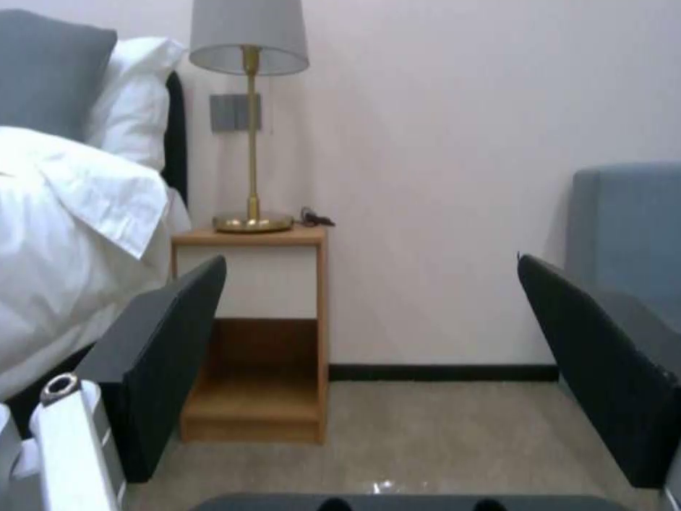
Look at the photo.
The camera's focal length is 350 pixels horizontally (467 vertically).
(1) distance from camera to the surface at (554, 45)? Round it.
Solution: Close to 115 cm.
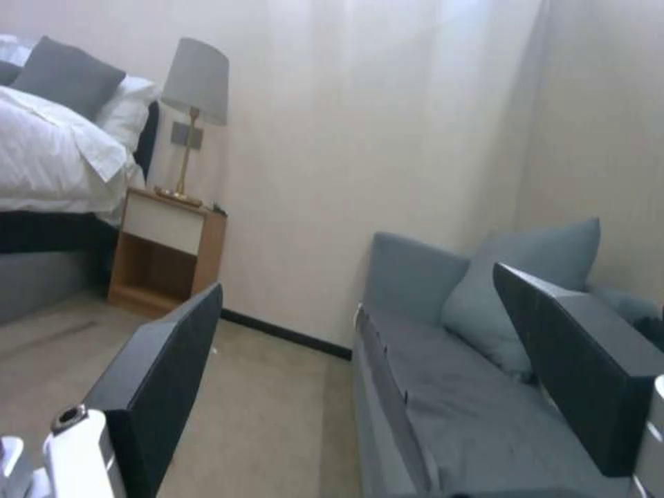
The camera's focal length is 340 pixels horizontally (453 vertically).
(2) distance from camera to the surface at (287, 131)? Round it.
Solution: Close to 192 cm.
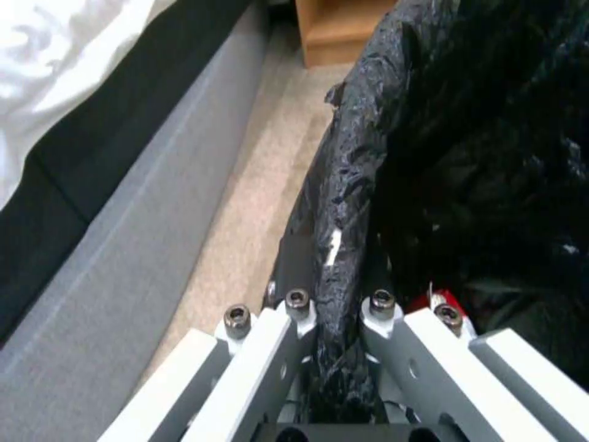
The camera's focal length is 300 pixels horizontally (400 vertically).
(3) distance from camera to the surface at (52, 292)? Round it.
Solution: Close to 37 cm.
